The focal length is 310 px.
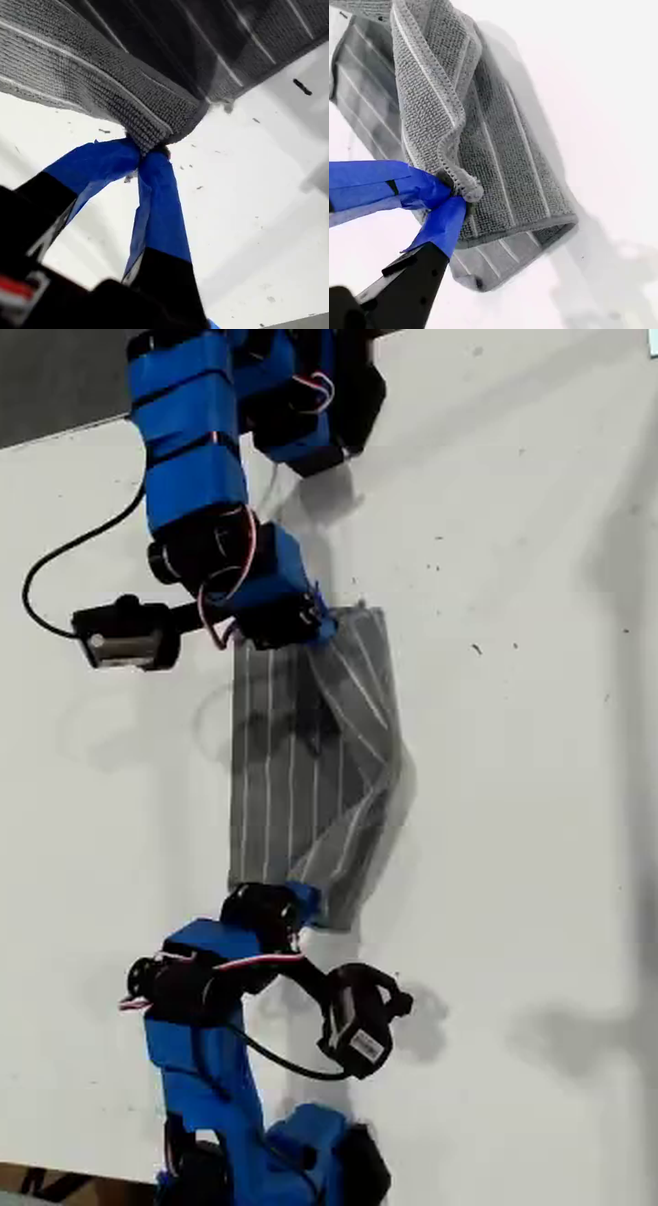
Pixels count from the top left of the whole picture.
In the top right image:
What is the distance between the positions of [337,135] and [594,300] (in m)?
0.347

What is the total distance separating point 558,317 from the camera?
0.804 feet

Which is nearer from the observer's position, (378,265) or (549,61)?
(549,61)

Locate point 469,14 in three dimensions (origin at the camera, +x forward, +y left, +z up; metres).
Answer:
(0.257, 0.020, 0.124)

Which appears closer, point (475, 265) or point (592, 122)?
point (592, 122)

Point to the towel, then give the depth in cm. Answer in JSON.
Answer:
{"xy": [489, 137], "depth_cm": 21.8}

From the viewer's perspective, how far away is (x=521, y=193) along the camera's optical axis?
8.25 inches

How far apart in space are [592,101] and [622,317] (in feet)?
0.496

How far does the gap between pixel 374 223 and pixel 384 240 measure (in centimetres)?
2.6

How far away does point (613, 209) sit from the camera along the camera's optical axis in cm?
21.4

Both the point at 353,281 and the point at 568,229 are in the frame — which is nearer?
the point at 568,229

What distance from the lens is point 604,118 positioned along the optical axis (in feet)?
0.690

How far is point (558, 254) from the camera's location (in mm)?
240

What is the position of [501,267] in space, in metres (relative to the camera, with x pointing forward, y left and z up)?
(0.269, -0.007, -0.089)

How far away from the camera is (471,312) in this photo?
295 millimetres

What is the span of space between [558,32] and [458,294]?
0.247 metres

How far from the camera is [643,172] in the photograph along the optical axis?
202 millimetres

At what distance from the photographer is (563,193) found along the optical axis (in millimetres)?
229
